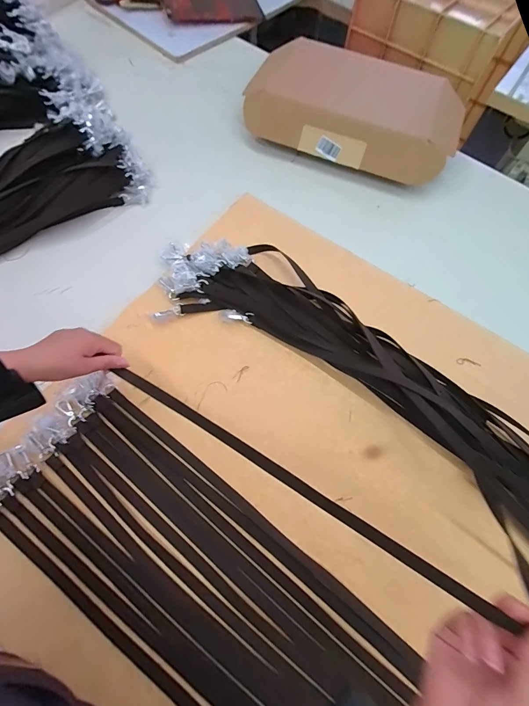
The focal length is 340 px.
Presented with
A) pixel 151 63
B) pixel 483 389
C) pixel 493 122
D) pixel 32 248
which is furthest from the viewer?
pixel 493 122

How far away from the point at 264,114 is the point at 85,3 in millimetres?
733

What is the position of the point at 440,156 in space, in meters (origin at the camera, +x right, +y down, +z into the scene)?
(0.349, -0.391, 0.678)

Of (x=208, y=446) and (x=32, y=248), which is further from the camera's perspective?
(x=32, y=248)

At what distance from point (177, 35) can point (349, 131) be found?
2.003 ft

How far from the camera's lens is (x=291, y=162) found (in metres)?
0.761

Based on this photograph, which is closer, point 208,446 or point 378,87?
point 208,446

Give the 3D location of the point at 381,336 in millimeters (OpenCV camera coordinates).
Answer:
(210, -29, 613)

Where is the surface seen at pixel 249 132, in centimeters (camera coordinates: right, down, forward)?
(-3.4, -49.3, 76.4)

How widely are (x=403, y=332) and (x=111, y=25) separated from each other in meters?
1.135

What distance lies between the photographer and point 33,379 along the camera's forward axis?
402 millimetres

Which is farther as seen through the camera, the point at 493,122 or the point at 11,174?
the point at 493,122

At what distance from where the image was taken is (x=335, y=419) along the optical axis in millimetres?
548

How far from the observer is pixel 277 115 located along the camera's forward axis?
72.0 cm

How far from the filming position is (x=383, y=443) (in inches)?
21.01

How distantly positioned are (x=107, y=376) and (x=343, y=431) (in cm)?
38.2

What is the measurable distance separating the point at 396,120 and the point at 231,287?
1.999 feet

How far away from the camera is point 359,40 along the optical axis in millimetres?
1076

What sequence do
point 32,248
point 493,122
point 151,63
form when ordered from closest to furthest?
point 32,248 → point 151,63 → point 493,122

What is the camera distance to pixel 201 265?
614 mm

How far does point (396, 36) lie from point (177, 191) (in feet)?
2.878

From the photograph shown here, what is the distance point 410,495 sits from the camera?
0.507m

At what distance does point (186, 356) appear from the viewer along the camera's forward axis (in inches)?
22.63
